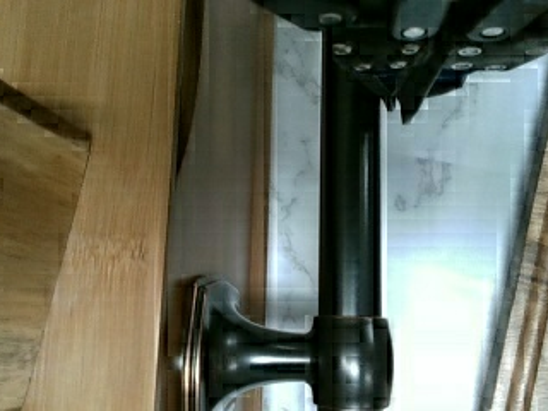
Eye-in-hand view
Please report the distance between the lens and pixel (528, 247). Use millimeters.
About 229 mm.
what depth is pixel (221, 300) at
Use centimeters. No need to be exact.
That's 17 cm.
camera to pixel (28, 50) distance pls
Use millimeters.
Its depth is about 162 mm.
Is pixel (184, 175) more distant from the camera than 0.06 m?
yes
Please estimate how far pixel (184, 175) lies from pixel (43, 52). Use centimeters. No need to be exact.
Approximately 6 cm.
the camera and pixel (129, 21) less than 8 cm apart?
no
